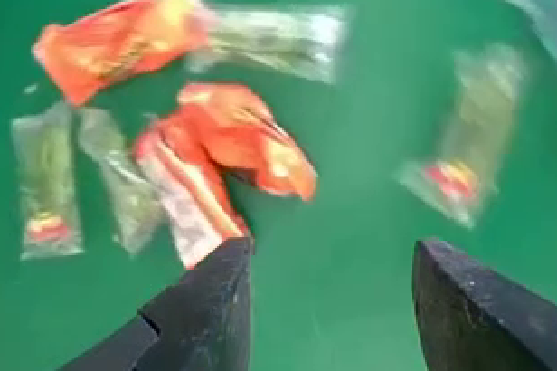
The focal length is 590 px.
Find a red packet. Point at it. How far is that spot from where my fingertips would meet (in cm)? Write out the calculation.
Where the fingertips would meet: pixel (347, 271), depth ≈ 10.9 cm
Red packet: pixel (123, 40), depth ≈ 28.0 cm
Ahead = object depth - fingertip depth = 28.0 - 10.9 = 17.1 cm
Right of the fingertips ≈ -8.9 cm
Down from the fingertips ≈ -8.0 cm
Straight-line distance = √(ahead² + right² + down²) = √(17.1² + (-8.9)² + (-8.0)²) = 20.9 cm
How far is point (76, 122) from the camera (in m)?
0.295
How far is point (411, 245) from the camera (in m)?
0.262
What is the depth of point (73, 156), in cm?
29.4
